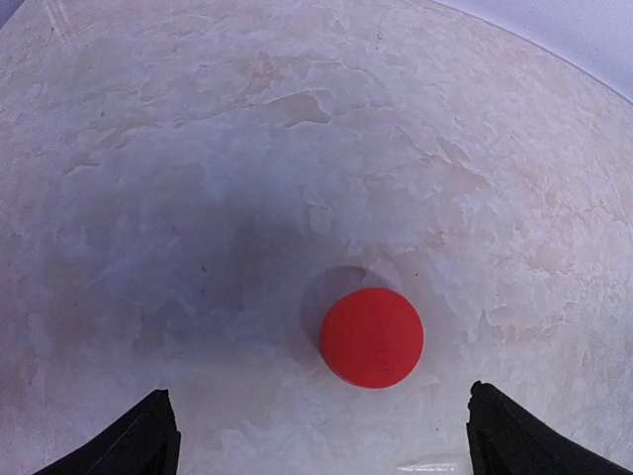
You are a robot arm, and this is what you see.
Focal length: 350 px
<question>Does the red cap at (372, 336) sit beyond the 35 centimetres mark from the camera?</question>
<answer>No</answer>
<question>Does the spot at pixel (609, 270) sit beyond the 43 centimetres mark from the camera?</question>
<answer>No</answer>
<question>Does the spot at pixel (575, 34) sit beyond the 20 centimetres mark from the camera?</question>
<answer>Yes</answer>
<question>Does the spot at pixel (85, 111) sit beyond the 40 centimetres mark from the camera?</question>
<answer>No</answer>
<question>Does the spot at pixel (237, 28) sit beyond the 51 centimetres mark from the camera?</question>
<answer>No</answer>
